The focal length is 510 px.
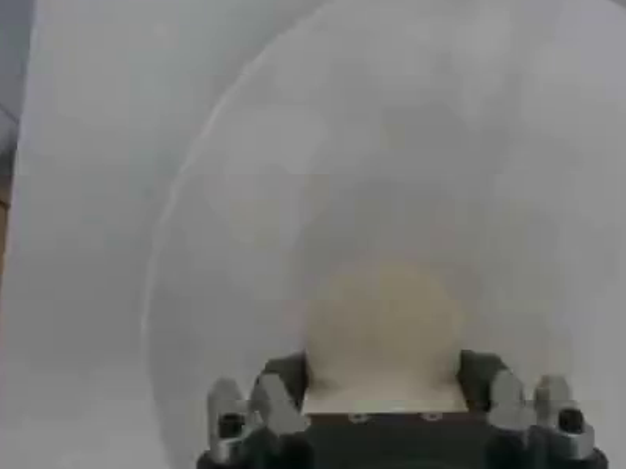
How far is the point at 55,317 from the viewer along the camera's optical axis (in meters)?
0.217

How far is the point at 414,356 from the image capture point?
0.195m

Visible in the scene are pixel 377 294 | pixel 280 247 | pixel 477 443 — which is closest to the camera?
pixel 477 443

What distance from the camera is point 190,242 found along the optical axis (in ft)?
0.685

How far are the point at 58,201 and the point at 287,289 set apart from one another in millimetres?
101

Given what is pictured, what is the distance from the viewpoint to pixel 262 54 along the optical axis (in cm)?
20.9

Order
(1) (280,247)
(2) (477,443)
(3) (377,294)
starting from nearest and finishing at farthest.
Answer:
(2) (477,443) → (3) (377,294) → (1) (280,247)

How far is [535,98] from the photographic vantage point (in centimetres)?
23.5

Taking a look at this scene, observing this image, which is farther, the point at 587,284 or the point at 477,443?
the point at 587,284

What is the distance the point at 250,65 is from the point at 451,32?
9.1 cm

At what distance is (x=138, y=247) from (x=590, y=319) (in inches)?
8.49

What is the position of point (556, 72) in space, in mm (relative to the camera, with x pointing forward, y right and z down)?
(234, 116, -77)

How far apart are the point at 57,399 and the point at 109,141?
0.354ft

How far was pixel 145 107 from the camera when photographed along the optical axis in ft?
0.735

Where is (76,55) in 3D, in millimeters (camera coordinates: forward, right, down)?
(221, -98, -74)

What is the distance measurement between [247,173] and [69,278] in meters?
0.085

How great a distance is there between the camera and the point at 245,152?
214 mm

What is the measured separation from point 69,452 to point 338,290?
0.425 ft

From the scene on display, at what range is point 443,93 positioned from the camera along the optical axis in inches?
9.09

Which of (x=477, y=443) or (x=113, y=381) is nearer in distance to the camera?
(x=477, y=443)

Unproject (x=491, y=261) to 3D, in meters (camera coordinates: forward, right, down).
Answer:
(0.237, 0.085, 0.013)

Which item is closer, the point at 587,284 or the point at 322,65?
the point at 322,65

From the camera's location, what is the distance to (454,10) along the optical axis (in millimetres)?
223
